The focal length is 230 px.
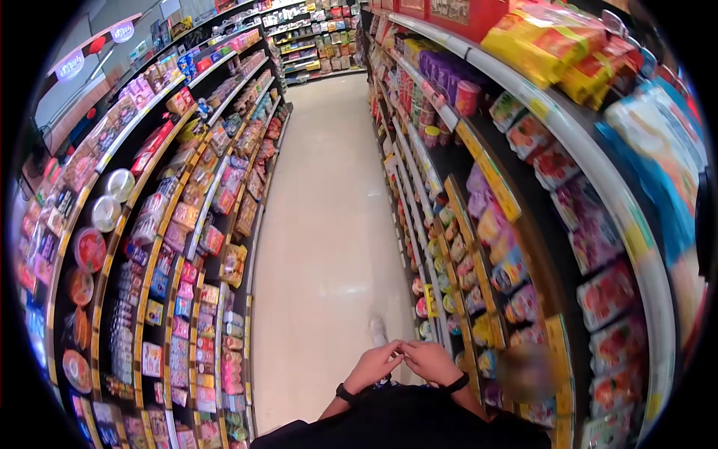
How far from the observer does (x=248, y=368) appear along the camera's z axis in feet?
4.244

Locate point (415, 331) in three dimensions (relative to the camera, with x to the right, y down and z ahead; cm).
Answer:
(33.2, 69.9, 137.1)

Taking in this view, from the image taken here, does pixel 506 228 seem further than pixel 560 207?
Yes

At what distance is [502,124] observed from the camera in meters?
0.468

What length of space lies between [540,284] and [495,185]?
0.730 ft

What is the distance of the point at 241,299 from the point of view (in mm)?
1575

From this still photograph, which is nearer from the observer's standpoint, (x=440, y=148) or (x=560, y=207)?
(x=560, y=207)

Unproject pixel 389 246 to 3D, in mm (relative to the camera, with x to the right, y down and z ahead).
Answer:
(205, 172, 1851)

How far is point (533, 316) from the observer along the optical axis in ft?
1.160

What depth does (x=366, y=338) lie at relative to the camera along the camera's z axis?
4.860 ft

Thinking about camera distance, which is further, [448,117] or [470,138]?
[448,117]

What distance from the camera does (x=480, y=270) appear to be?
54.5 cm

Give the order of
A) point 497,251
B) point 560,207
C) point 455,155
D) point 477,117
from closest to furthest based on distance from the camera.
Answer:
point 560,207
point 497,251
point 477,117
point 455,155

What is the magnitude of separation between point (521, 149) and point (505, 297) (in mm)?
354

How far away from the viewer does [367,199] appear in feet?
6.667

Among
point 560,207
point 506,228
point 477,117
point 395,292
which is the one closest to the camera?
point 560,207

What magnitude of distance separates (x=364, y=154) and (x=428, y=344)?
7.023 feet

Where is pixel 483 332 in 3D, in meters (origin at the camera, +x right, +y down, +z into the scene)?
(0.362, 0.326, 0.578)

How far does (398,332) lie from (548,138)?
4.642 ft

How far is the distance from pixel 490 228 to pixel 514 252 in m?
0.111

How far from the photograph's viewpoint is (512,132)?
42.9 cm

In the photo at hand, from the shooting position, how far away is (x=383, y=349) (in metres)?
0.471

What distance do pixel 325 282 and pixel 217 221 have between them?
1049mm
